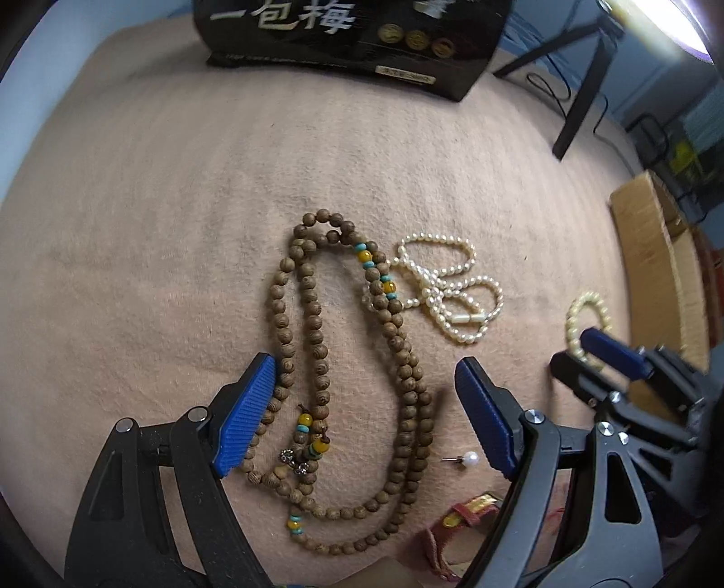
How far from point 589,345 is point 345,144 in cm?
20.4

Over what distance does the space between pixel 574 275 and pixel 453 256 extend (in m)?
0.109

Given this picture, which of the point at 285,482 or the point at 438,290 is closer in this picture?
the point at 285,482

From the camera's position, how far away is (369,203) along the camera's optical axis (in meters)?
0.143

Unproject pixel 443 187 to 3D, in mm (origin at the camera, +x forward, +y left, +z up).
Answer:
(156, -49, 59)

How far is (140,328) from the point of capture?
10.3 cm

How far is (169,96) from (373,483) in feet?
0.961

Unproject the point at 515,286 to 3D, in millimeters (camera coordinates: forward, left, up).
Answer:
(147, -89, 0)

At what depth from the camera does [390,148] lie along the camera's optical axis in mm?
158

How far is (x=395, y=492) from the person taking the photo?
0.101m

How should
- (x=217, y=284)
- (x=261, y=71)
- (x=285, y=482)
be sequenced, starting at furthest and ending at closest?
(x=261, y=71) → (x=217, y=284) → (x=285, y=482)

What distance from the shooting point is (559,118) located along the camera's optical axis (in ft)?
0.786

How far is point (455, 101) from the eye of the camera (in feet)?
0.626

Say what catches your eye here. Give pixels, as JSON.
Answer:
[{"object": "long brown wooden bead necklace", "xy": [317, 353]}, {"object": "red woven bracelet", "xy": [457, 525]}, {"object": "white pearl strand", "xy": [446, 290]}]

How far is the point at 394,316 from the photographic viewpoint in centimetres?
12.3

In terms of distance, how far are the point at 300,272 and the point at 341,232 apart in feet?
0.087

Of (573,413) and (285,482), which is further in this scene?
(573,413)

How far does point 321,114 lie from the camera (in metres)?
0.157
